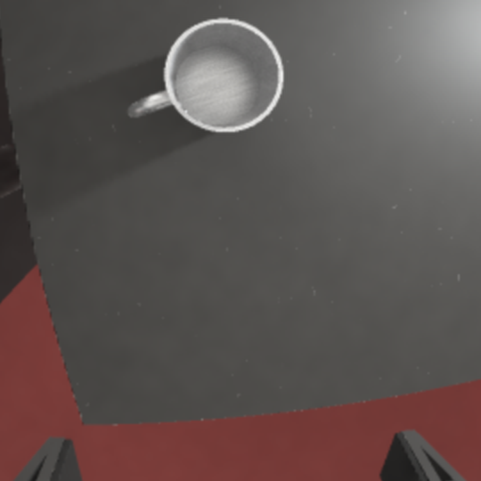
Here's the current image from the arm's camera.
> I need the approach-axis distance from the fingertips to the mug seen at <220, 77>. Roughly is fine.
Approximately 31 cm
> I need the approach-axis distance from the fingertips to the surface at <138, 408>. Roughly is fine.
Approximately 33 cm
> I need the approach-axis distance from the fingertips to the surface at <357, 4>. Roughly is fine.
Approximately 32 cm
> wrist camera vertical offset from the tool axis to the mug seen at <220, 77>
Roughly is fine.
Up: 12 cm
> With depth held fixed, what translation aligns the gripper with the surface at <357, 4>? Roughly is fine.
Right: 14 cm and up: 20 cm
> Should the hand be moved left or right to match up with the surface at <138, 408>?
Left
